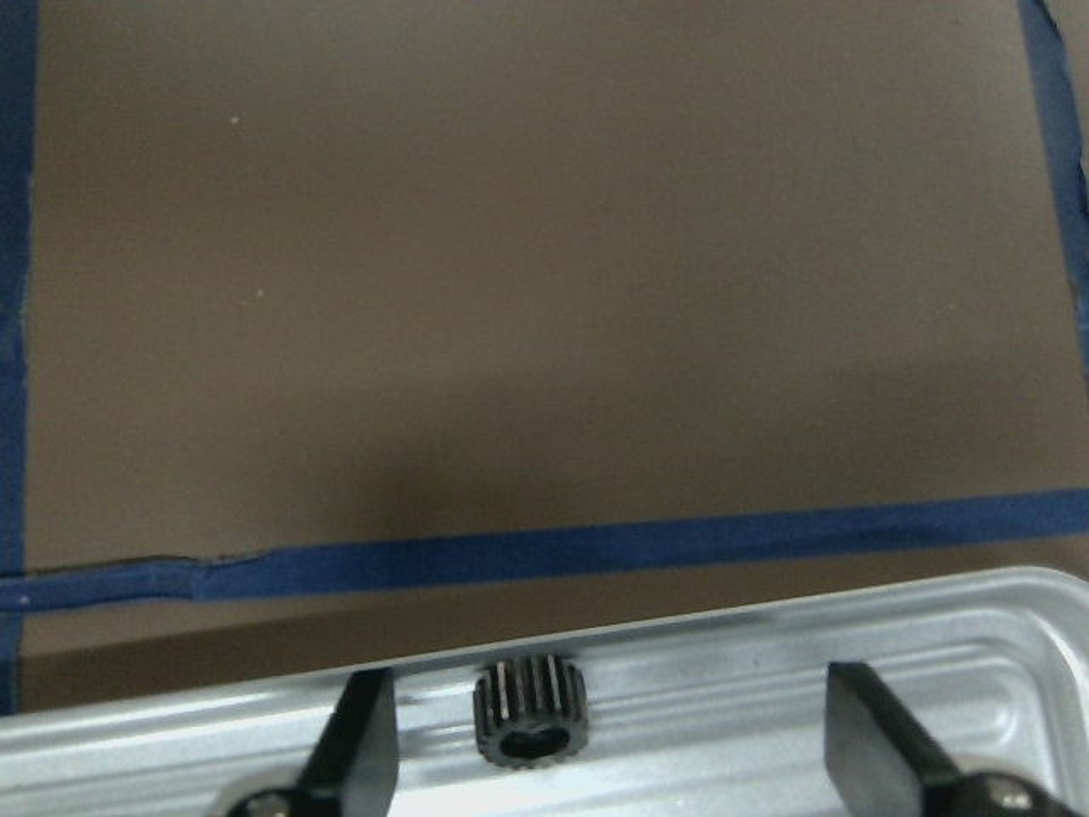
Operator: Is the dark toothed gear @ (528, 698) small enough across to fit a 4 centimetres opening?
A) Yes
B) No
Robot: A)
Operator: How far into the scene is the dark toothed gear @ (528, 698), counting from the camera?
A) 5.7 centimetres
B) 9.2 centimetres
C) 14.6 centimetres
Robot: C)
